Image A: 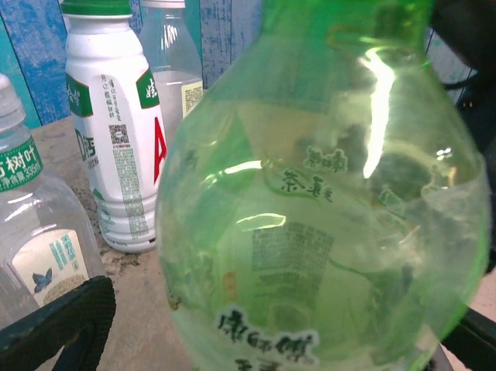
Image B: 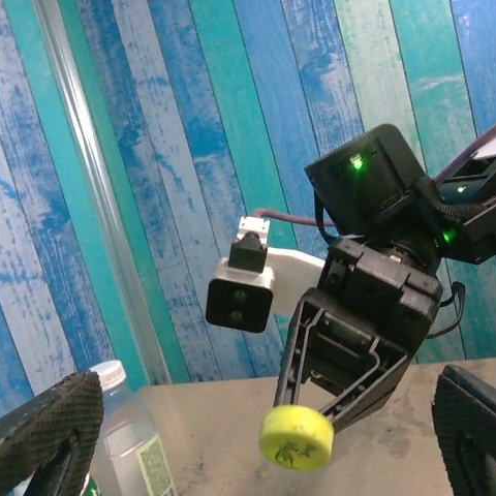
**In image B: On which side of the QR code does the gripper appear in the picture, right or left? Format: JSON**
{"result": "right"}

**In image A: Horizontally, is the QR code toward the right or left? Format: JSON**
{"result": "left"}

